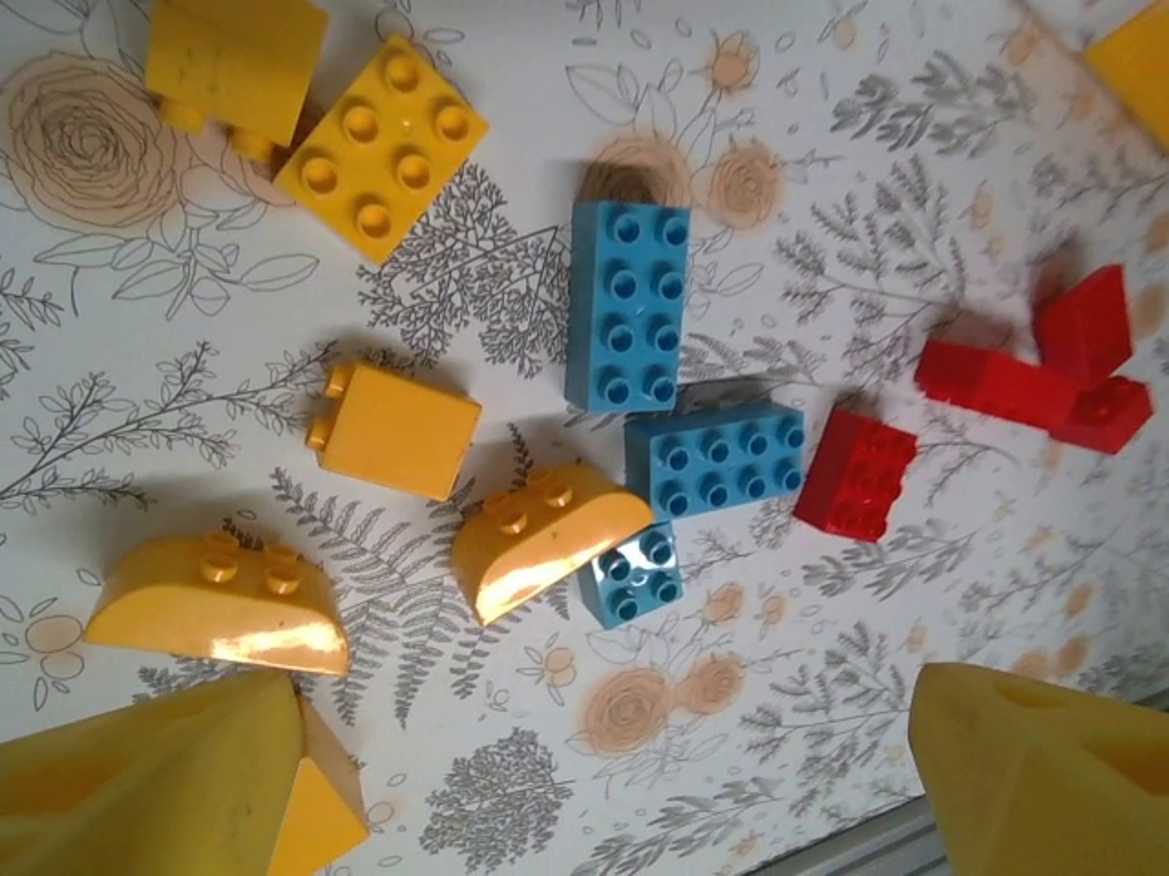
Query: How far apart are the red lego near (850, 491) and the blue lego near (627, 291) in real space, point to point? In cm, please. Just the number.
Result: 13
